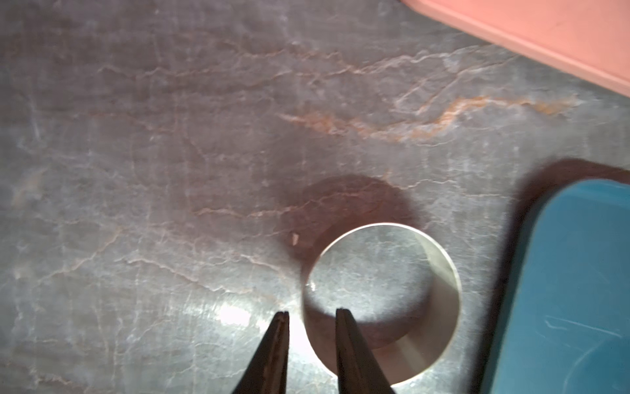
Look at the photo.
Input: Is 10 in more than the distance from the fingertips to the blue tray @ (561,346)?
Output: Yes
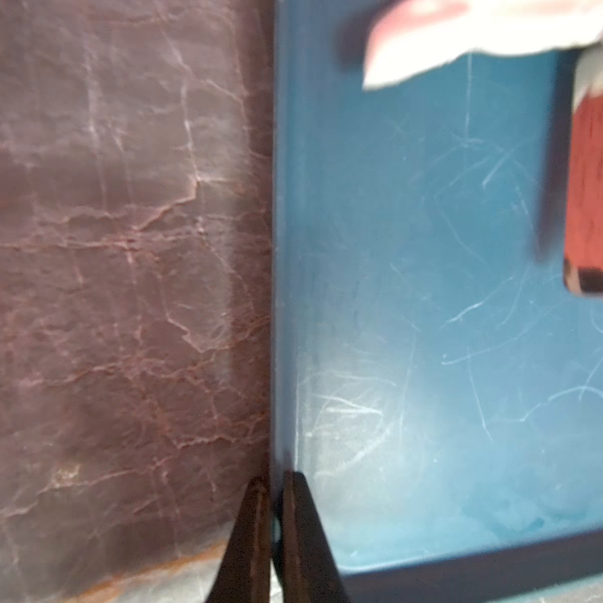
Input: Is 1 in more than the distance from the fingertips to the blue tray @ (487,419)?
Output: No
